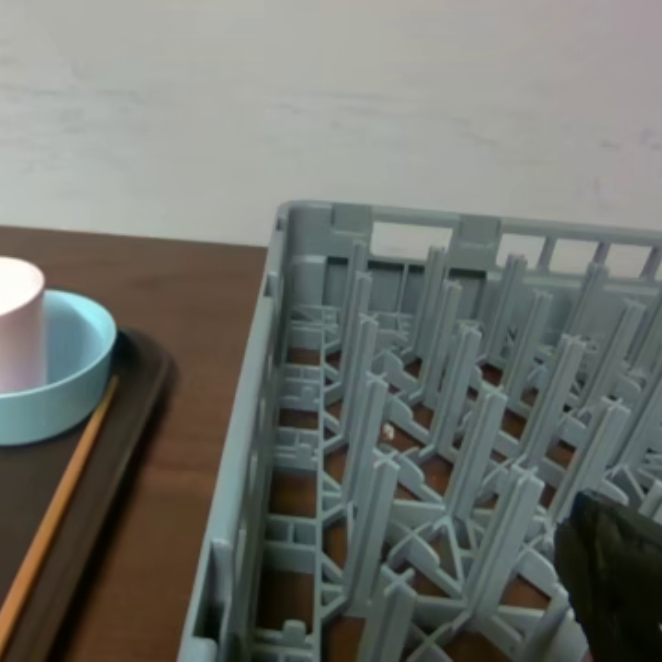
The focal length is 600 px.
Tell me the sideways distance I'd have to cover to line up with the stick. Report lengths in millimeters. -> The horizontal offset in the image from the tool tip to the stick is 104 mm to the left.
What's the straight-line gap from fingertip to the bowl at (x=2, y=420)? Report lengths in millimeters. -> The bowl at (x=2, y=420) sits 268 mm from the gripper's fingertips.
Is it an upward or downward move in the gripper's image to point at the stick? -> In the gripper's camera frame, the direction toward the stick is down.
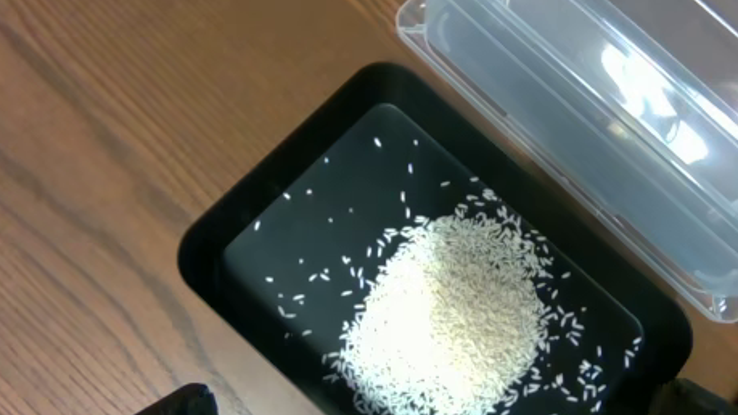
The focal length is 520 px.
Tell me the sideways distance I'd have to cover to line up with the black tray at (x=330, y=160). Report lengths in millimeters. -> The horizontal offset in the image from the tool tip to the black tray is 70 mm to the left.
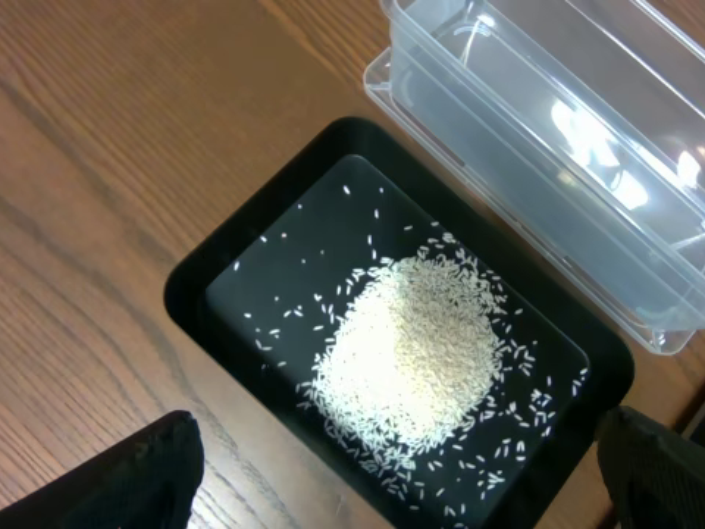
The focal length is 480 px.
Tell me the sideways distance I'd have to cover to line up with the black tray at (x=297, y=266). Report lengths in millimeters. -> The horizontal offset in the image from the tool tip to the black tray is 72 mm to the left.
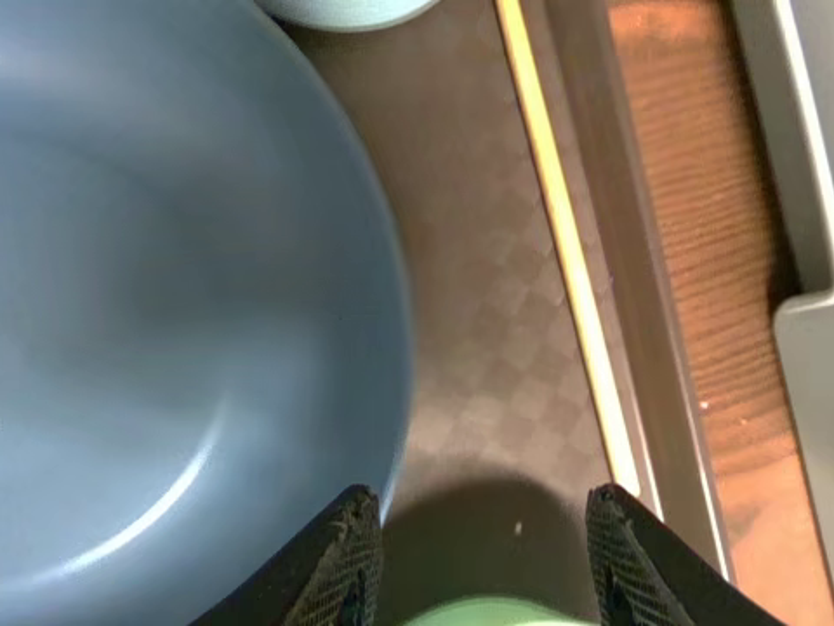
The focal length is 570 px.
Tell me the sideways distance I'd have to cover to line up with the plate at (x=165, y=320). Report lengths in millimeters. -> The horizontal offset in the image from the tool tip to the plate at (x=165, y=320) is 87 mm to the left.
